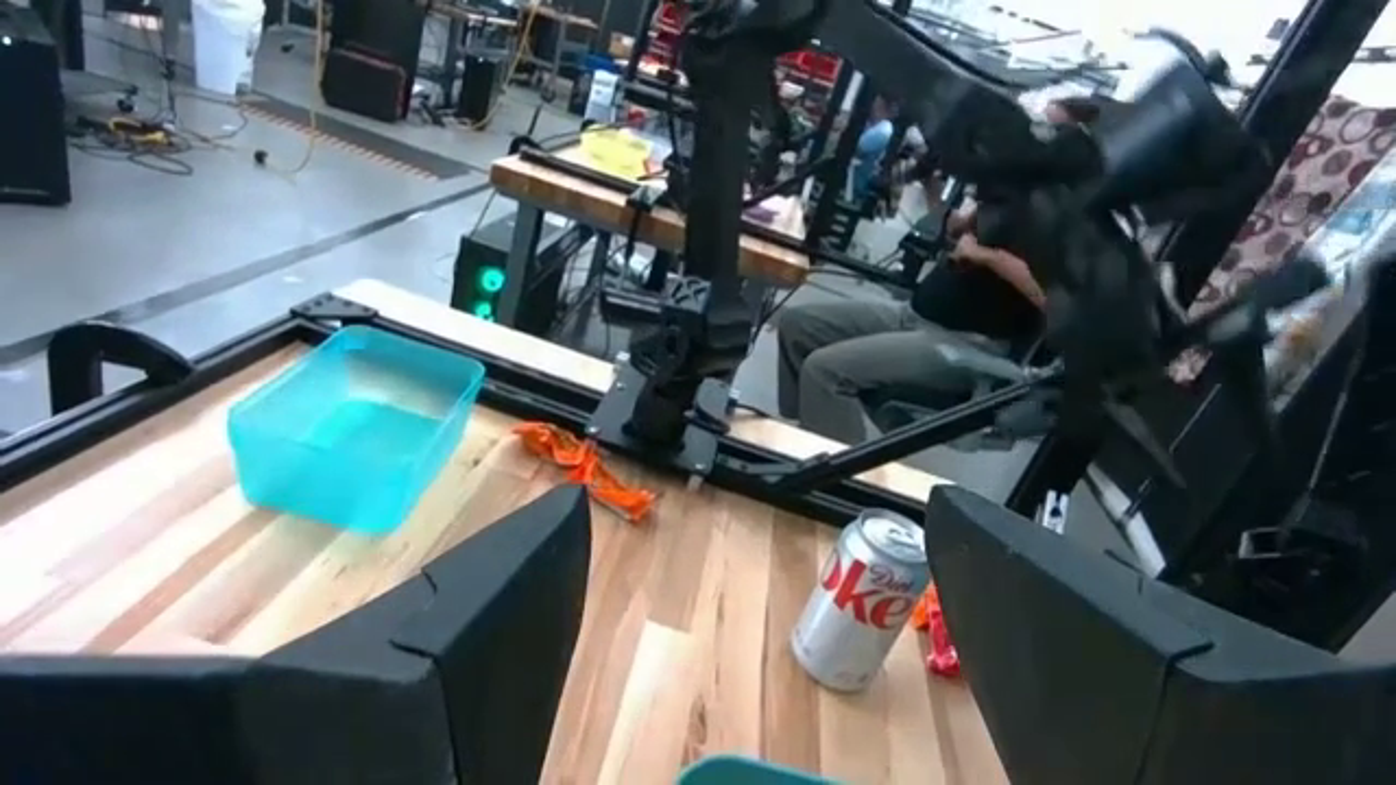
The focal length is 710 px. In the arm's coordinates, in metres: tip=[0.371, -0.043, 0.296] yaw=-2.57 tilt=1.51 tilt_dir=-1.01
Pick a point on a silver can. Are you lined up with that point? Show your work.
Silver can: at (875, 576)
Going straight down, the gripper lands: below the image
Error right in the image ≈ 0.165 m
Error up in the image ≈ 0.285 m
Image right, in the arm's axes = (cos(yaw), sin(yaw)) = (cos(-2.57), sin(-2.57)) = (-0.841, -0.541)
Image up, in the arm's axes = (-sin(yaw), cos(yaw)) = (0.541, -0.841)
Move = error right · image right + error up · image up = 0.165 · (-0.841, -0.541) + 0.285 · (0.541, -0.841) = (0.015, -0.329) m
New position = tip + move = (0.371, -0.043) + (0.015, -0.329) = (0.386, -0.372) m
Distance to move = √(0.015² + (-0.329)²) = 0.329 m
Lined up (within 0.02 m)? 0.329 ≥ 0.02, so no
